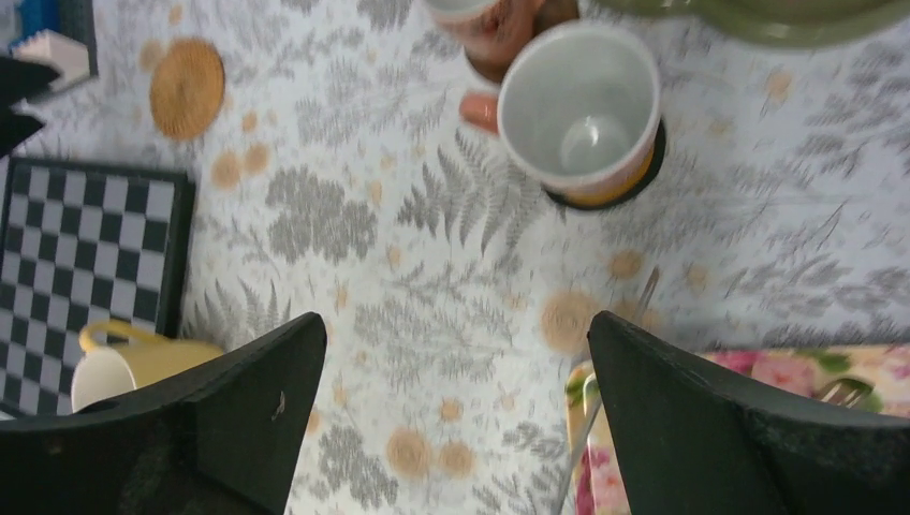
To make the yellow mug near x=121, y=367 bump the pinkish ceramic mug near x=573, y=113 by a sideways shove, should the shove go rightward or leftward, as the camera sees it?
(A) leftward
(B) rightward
B
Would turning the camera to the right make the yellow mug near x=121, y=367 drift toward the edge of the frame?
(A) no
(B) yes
B
